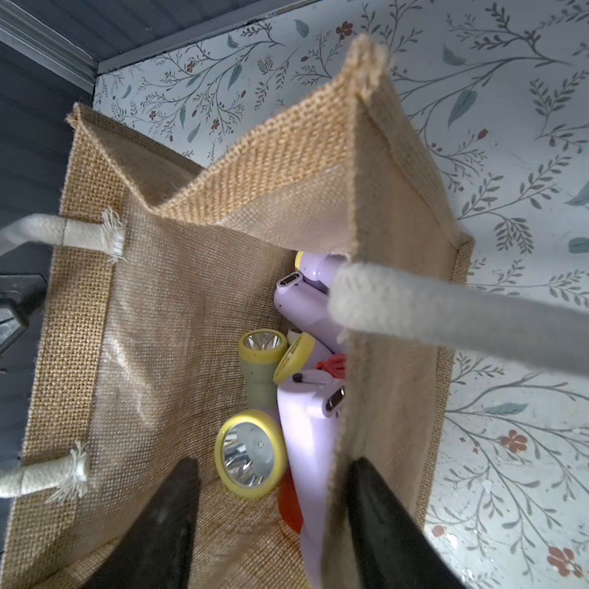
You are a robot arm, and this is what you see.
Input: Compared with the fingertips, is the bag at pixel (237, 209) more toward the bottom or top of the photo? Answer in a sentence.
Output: The bag at pixel (237, 209) is closer to the top edge than the fingertips.
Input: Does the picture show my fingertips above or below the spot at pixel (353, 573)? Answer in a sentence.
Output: The fingertips appear above the spot at pixel (353, 573) in the picture.
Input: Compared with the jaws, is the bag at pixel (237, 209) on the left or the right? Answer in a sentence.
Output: The side of the gripper that the bag at pixel (237, 209) is on is the left.
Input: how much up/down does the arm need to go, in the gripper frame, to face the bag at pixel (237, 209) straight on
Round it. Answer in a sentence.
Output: From the hand camera's perspective, the bag at pixel (237, 209) is offset from the gripper centerline by 6cm up.
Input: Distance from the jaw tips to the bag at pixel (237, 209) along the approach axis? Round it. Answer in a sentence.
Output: The along-axis distance from the fingertips to the bag at pixel (237, 209) works out to 6cm.
